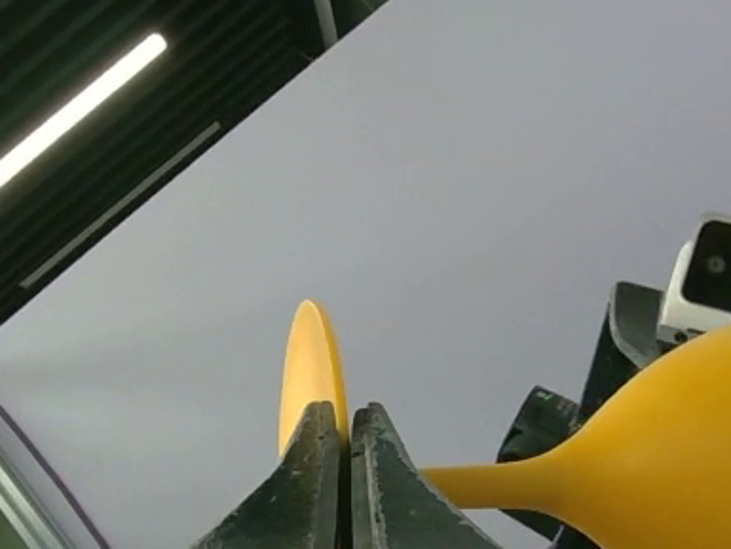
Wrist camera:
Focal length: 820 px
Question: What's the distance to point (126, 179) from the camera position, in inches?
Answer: 137.9

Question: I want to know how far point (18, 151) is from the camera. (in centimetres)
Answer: 272.0

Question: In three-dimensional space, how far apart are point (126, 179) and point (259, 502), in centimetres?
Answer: 357.9

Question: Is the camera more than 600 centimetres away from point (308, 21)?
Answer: nope

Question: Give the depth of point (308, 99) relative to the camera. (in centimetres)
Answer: 93.2

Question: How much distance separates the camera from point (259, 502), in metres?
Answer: 0.095

